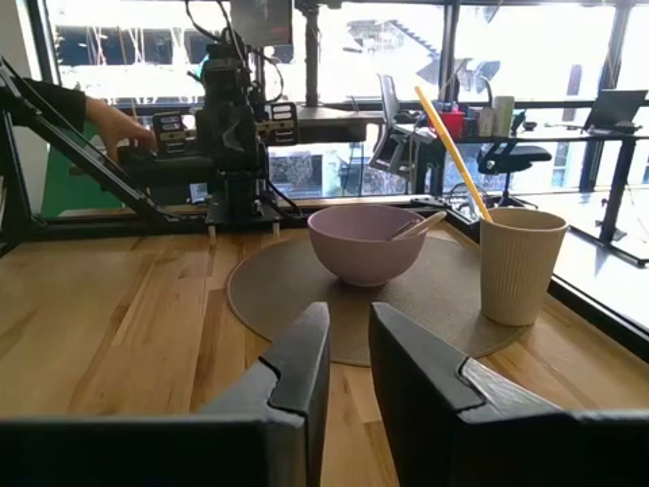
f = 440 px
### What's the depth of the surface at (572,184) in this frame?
12.3 ft

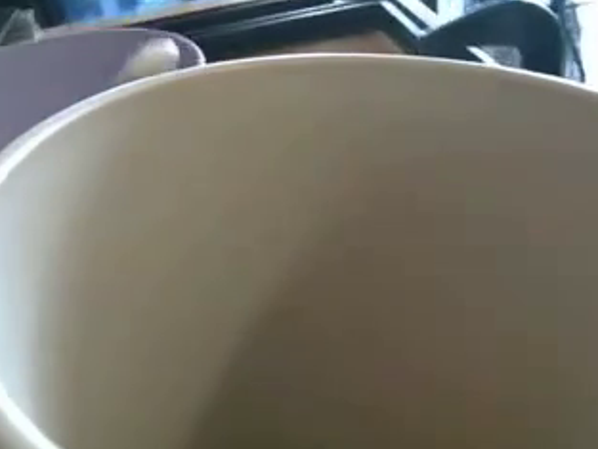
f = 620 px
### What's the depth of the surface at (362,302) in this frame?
0.4 ft

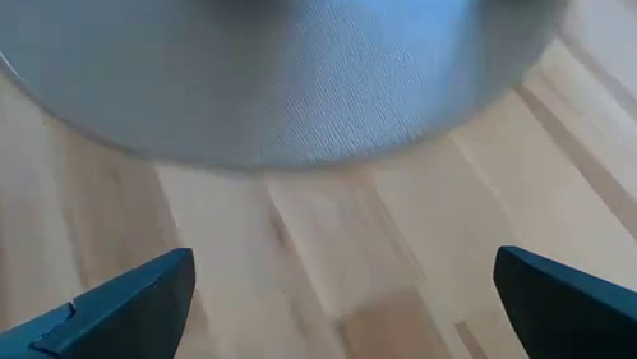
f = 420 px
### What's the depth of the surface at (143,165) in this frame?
0.6 ft

